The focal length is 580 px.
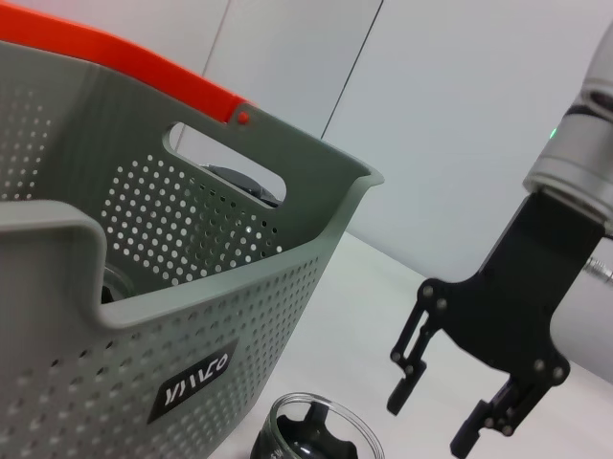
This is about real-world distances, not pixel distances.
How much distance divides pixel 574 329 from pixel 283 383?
58.6 cm

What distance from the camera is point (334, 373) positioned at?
1.706 ft

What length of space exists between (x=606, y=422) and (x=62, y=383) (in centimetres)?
68.7

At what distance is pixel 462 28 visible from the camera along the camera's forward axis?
0.88m

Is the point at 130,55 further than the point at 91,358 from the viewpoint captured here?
Yes

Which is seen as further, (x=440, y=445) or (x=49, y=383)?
(x=440, y=445)

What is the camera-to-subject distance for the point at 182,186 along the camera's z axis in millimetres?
459

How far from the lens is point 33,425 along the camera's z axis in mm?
175

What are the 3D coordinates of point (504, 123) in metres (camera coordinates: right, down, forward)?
(0.302, -0.163, 0.873)

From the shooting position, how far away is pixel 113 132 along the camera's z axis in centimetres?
46.4

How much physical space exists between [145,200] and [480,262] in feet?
1.99

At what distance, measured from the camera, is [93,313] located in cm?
15.8

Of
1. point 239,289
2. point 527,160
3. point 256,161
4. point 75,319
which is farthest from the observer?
point 527,160

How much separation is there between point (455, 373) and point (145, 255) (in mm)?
358

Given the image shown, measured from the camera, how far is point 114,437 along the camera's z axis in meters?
0.22

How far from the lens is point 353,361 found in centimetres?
55.5

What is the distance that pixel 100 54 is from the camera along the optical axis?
1.453ft

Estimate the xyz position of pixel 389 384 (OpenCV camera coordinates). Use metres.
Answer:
(0.082, 0.141, 0.542)

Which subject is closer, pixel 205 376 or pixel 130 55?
pixel 205 376

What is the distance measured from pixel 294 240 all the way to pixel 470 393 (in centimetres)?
30.1

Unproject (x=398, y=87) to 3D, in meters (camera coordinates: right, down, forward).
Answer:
(0.155, -0.232, 0.925)

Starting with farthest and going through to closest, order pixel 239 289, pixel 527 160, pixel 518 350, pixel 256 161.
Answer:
pixel 527 160 > pixel 256 161 > pixel 518 350 > pixel 239 289

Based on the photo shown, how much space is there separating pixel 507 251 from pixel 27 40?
1.103 feet
